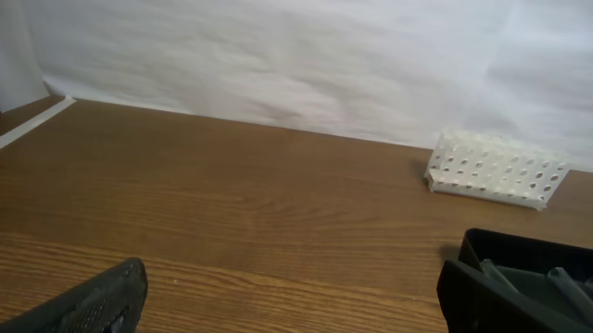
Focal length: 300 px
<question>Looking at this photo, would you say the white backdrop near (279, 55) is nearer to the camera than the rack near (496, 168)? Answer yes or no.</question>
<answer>No.</answer>
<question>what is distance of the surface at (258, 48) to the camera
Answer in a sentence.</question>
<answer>The surface at (258, 48) is at a depth of 568 millimeters.</answer>
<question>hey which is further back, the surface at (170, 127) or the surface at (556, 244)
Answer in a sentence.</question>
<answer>Checking the surface at (170, 127) against the surface at (556, 244), the farther from the camera turns out to be the surface at (170, 127).</answer>
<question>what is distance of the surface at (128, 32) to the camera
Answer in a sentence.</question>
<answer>Along the camera's viewing axis, the surface at (128, 32) is 578 millimeters out.</answer>
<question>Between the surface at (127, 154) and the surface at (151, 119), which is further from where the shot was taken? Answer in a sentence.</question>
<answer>Of the pair the surface at (151, 119) and the surface at (127, 154), the one farther out is the surface at (151, 119).</answer>
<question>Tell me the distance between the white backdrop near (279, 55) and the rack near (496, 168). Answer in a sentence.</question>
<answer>Taking depth into account, the white backdrop near (279, 55) and the rack near (496, 168) are 412 millimeters apart.</answer>
